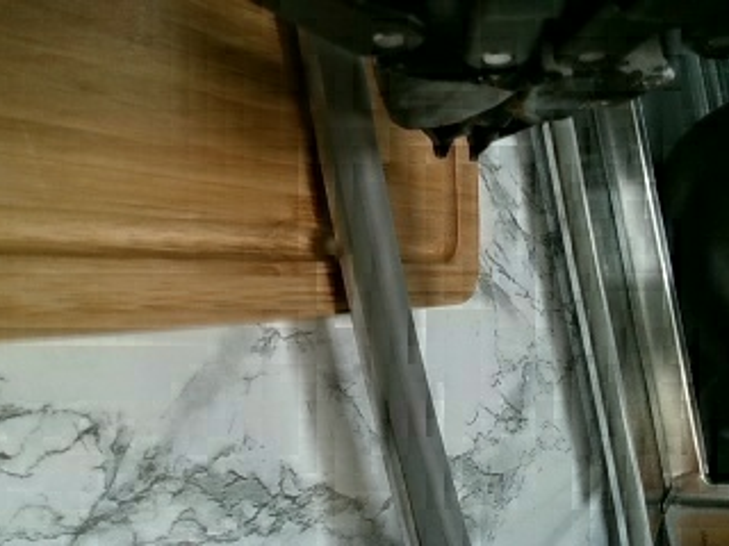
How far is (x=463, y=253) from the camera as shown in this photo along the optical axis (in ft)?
0.816

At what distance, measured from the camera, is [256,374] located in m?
0.192

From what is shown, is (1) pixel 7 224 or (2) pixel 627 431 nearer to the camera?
(1) pixel 7 224

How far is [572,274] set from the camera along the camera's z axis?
342 millimetres

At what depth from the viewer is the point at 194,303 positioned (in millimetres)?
154

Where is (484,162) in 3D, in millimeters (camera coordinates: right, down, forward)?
(53, -49, 315)

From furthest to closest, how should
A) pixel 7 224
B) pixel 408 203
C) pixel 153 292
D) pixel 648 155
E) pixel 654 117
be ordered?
pixel 654 117
pixel 648 155
pixel 408 203
pixel 153 292
pixel 7 224

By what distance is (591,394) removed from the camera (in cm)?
37.2

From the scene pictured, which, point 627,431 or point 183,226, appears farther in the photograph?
point 627,431

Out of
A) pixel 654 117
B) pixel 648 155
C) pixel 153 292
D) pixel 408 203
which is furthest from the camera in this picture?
pixel 654 117

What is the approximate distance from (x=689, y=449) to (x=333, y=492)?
0.644 feet

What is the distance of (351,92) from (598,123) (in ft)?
0.600

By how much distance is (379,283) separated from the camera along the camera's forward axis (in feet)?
0.600

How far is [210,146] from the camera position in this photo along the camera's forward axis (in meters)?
0.164

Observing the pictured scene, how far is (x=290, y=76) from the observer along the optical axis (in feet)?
0.621

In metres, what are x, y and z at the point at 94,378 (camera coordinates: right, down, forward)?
(-0.060, 0.024, 0.154)

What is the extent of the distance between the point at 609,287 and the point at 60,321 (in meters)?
0.265

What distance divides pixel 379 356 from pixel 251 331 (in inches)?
1.44

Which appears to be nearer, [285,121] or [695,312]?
[285,121]

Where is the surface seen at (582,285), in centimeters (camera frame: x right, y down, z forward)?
(10.3, 0.6, 33.9)

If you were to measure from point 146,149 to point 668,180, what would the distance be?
0.959 feet

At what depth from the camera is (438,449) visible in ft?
0.614

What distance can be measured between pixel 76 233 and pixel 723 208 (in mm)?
299
